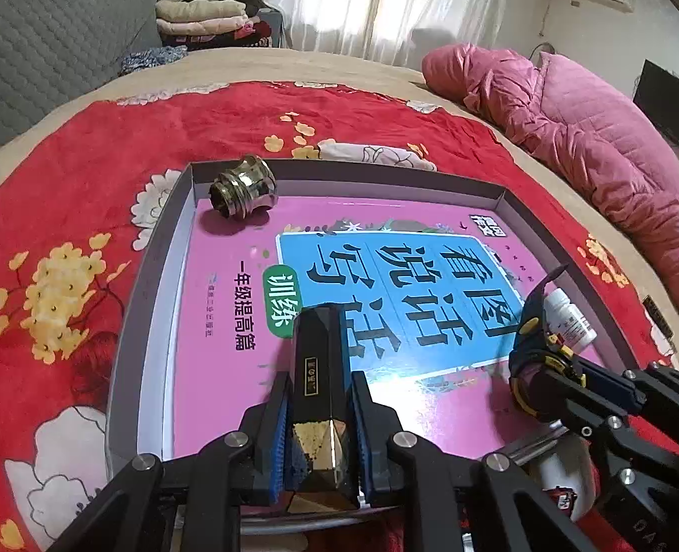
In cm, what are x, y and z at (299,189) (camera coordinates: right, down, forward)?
(-3.1, -6.8, 23.5)

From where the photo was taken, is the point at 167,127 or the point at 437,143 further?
the point at 437,143

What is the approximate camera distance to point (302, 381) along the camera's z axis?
0.100 m

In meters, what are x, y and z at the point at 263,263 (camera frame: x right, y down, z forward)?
(-0.045, -0.008, 0.178)

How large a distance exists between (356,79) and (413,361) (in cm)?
85.9

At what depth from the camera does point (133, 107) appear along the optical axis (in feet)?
1.193

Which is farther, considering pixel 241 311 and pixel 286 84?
pixel 286 84

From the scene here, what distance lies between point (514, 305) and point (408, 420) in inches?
4.92

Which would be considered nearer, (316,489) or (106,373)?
(316,489)

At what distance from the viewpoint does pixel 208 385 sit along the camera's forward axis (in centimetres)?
11.8

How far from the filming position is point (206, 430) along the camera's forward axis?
104mm

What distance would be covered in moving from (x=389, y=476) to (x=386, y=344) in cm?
8.9

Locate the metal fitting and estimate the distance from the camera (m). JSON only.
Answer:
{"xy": [243, 192], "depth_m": 0.180}

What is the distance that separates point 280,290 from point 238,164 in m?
0.107

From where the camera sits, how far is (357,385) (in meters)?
0.103

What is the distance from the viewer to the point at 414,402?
13.1cm

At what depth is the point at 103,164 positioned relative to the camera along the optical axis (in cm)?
23.3

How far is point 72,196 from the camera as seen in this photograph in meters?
0.190

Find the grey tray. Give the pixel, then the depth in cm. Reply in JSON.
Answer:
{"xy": [153, 272], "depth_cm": 13.3}
